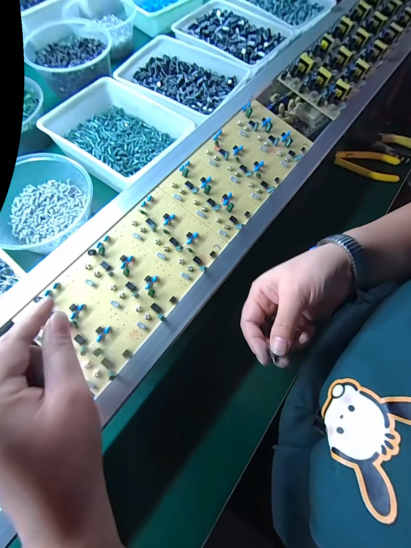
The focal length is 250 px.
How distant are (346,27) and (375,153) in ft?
0.711

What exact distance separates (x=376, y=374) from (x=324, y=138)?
31.9 cm

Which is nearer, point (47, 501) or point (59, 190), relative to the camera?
point (47, 501)

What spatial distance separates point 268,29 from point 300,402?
661mm

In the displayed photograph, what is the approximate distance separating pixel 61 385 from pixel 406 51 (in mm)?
717

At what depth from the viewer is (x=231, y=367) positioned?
338mm

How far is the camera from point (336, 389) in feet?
0.692

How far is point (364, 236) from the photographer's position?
26.3 cm

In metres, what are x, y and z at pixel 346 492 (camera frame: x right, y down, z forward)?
(0.094, 0.145, 0.165)

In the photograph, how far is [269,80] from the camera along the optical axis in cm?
38.0

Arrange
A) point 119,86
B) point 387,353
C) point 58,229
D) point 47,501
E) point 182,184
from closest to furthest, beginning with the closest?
1. point 47,501
2. point 387,353
3. point 182,184
4. point 58,229
5. point 119,86

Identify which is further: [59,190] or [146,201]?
[59,190]

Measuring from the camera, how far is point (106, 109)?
1.443ft

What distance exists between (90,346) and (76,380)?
0.249 ft

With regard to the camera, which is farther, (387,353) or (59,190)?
(59,190)

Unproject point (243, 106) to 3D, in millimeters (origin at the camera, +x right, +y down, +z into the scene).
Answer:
(54, -237, 348)

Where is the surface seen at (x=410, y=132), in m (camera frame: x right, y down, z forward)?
(0.389, -0.269, 0.469)

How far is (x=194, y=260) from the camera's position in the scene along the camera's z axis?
0.274 meters

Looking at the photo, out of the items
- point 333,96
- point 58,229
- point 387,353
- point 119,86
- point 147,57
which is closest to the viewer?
point 387,353

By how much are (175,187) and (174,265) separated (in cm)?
9.9

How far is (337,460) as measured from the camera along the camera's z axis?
17.4 centimetres

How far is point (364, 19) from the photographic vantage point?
0.450 m

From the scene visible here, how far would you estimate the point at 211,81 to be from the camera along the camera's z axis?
0.452m
